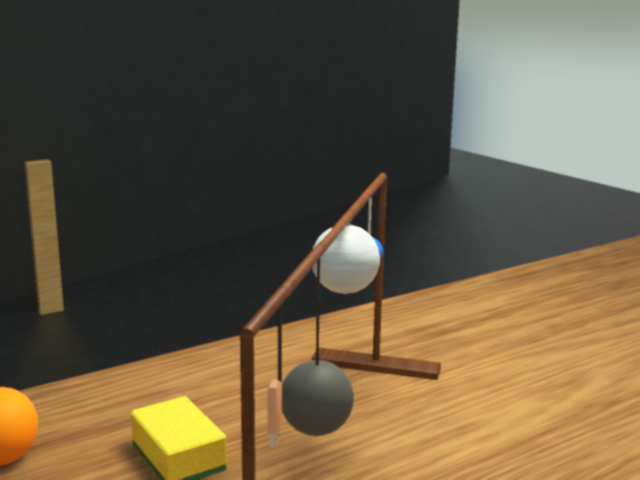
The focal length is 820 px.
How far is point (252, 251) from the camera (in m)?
4.081
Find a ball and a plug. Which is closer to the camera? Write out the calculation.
Ball: at (317, 398), depth ≈ 70.5 cm
Plug: at (274, 411), depth ≈ 60.5 cm
Depths: 60.5 < 70.5
Answer: plug
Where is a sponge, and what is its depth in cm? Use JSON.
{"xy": [178, 440], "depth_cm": 79.4}
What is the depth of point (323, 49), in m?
4.544
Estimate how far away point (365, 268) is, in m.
0.781
